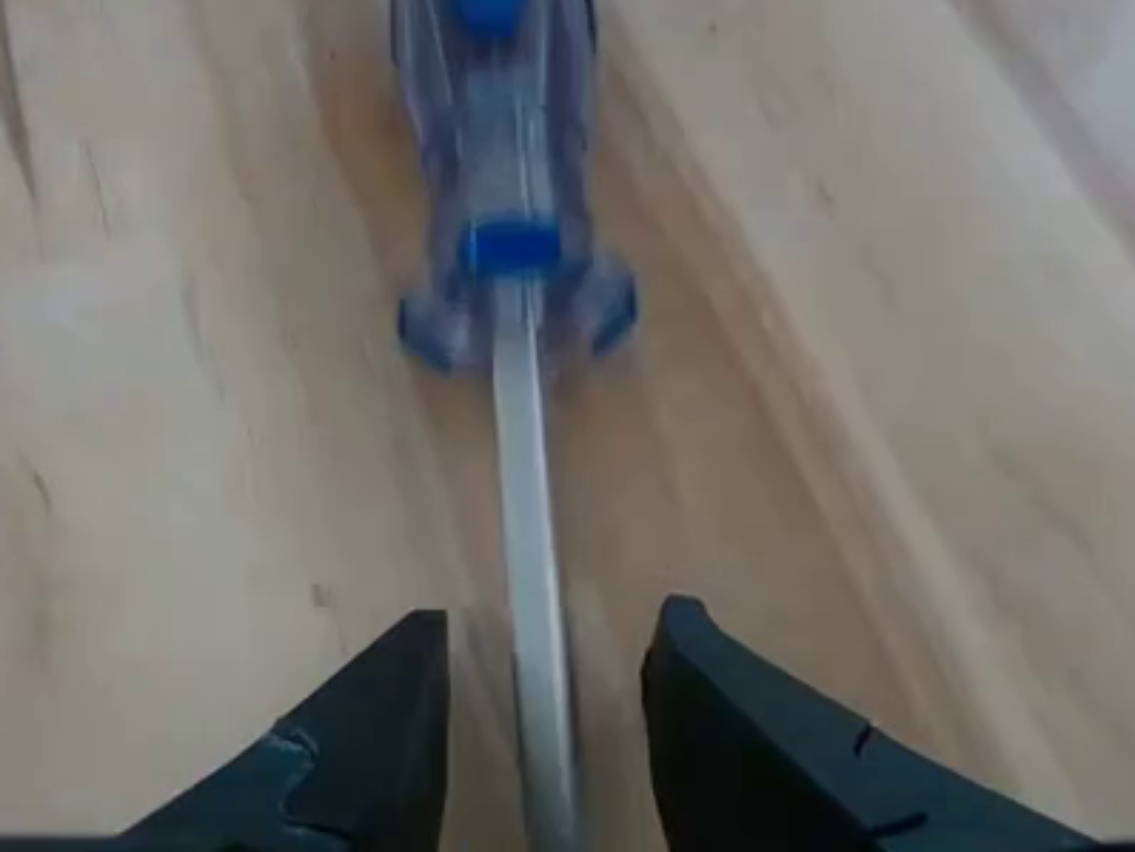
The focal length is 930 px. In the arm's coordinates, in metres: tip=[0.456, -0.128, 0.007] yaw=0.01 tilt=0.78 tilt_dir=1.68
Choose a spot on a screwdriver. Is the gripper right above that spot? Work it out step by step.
Screwdriver: pixel (520, 312)
Spot straight below the gripper: (560, 658)
Gap right in the picture: about -0.003 m
Gap up in the picture: about 0.040 m
Picture right, in the arm's axes = (cos(yaw), sin(yaw)) = (cos(0.01), sin(0.01)) = (1.000, 0.010)
Picture up, in the arm's axes = (-sin(yaw), cos(yaw)) = (-0.010, 1.000)
Move = gap right * picture right + gap up * picture up = -0.003 * (1.000, 0.010) + 0.040 * (-0.010, 1.000) = (-0.003, 0.040) m
New position = tip + move = (0.456, -0.128) + (-0.003, 0.040) = (0.453, -0.088) m
Length of the move = sqrt((-0.003)^2 + 0.040^2) = 0.040 m
Lined up (within 0.02 m)? 0.040 >= 0.02, so no
